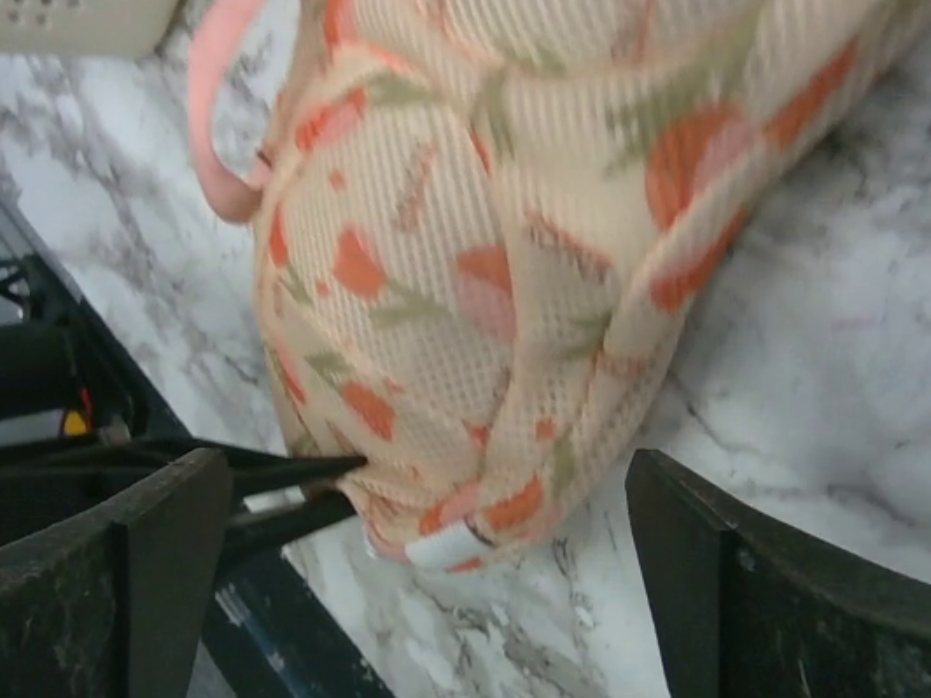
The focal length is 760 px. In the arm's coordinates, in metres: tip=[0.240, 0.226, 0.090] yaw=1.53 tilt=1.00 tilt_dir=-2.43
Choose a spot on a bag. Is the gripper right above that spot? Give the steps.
Bag: pixel (553, 100)
Where the gripper would land: (569, 415)
Error right in the picture ≈ 0.002 m
Error up in the picture ≈ 0.070 m
Picture right, in the arm's axes = (cos(yaw), sin(yaw)) = (cos(1.53), sin(1.53)) = (0.041, 0.999)
Picture up, in the arm's axes = (-sin(yaw), cos(yaw)) = (-0.999, 0.041)
Move = error right × picture right + error up × picture up = 0.002 × (0.041, 0.999) + 0.070 × (-0.999, 0.041) = (-0.070, 0.005) m
New position = tip + move = (0.240, 0.226) + (-0.070, 0.005) = (0.170, 0.231) m
Distance to move = √((-0.070)² + 0.005²) = 0.070 m
Lined up (within 0.02 m)? 0.070 ≥ 0.02, so no
